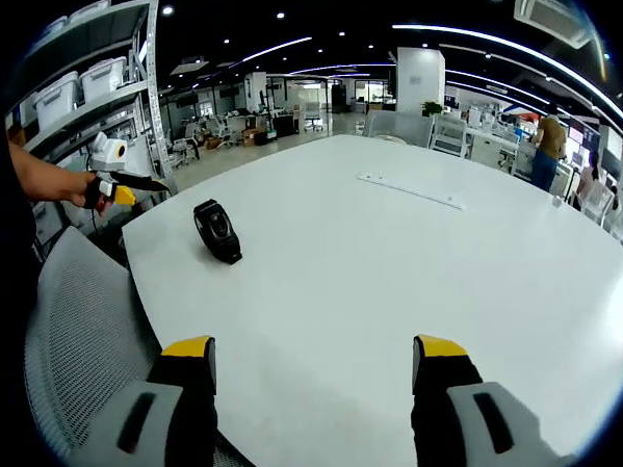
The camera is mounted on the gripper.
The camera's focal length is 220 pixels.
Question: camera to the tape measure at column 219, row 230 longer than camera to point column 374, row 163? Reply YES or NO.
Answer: NO

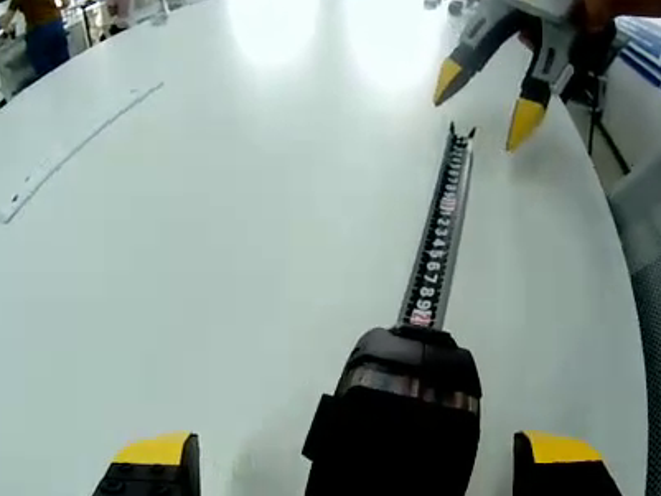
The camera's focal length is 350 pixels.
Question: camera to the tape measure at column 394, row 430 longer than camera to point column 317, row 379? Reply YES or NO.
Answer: NO

